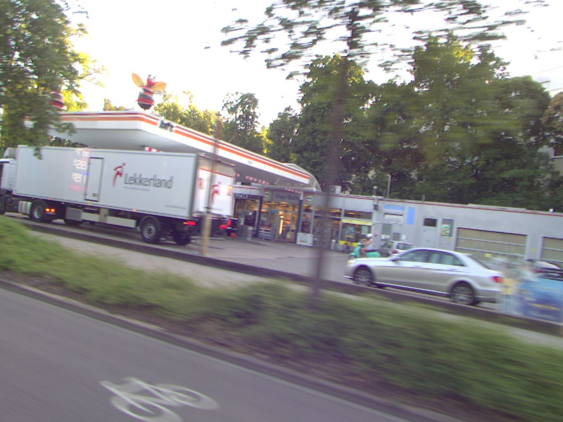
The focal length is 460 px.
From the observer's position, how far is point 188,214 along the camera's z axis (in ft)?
59.4

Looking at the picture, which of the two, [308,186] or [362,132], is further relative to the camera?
[308,186]

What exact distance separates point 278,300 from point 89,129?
706 inches

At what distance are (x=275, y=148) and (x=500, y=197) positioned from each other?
23988 mm

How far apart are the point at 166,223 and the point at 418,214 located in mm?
19297

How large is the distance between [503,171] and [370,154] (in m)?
13.9

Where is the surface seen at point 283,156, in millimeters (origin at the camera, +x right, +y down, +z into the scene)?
(201, -6050, 53285)

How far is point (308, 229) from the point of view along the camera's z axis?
36326 millimetres

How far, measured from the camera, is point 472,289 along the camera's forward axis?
12.4 metres

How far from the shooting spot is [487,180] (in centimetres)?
5107

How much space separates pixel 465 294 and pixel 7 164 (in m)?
23.4

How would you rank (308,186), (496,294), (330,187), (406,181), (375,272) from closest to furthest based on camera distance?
(330,187), (496,294), (375,272), (308,186), (406,181)

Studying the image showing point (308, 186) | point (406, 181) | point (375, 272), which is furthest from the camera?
point (406, 181)

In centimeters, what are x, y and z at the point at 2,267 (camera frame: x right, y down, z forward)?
(-511, 100, 819)

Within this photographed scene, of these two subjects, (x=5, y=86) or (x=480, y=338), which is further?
(x=5, y=86)

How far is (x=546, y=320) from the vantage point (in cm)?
921

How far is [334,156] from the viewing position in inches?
233

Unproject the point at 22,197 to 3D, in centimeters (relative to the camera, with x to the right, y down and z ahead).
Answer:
(-1446, -72, 2506)

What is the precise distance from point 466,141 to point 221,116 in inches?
328

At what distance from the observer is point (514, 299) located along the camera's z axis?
9.96m

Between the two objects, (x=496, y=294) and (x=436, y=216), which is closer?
(x=496, y=294)

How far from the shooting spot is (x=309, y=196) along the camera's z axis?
119 ft

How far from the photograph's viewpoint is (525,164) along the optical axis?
160 feet
